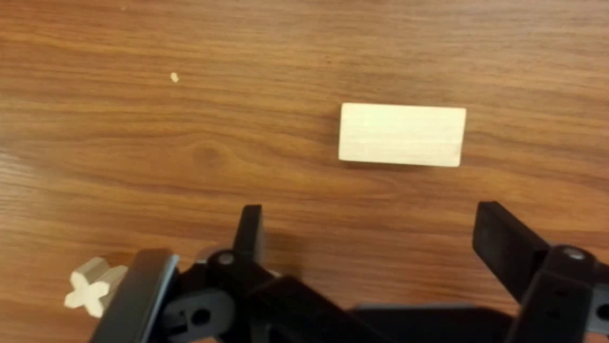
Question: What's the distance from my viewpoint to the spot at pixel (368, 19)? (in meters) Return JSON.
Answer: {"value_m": 0.224}

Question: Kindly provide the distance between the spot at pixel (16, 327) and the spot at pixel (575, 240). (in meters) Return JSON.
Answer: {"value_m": 0.382}

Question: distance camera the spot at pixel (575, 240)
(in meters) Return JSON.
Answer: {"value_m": 0.233}

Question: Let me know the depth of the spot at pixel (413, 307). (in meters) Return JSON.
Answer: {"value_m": 0.096}

